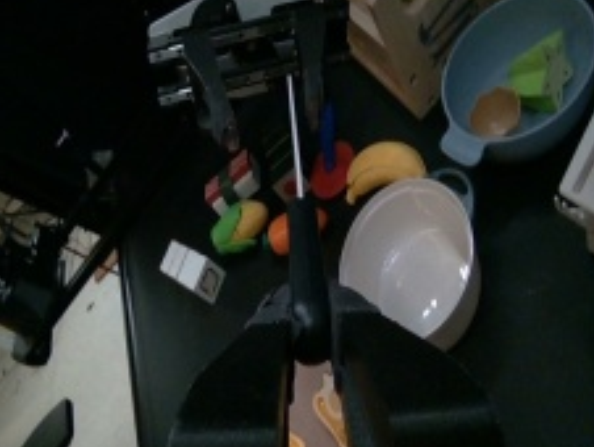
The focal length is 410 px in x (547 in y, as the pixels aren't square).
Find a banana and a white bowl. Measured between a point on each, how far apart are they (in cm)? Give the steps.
Banana: pixel (385, 161), depth ≈ 44.1 cm
White bowl: pixel (408, 251), depth ≈ 41.2 cm
Difference in the image plane ≈ 7.4 cm
Depth difference = 44.1 − 41.2 = 2.9 cm
Distance = √(difference in the image plane² + depth difference²) = √(7.4² + 2.9²) = 7.9 cm
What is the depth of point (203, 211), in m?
0.659
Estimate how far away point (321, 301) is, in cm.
12.4
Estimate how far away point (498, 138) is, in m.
0.371
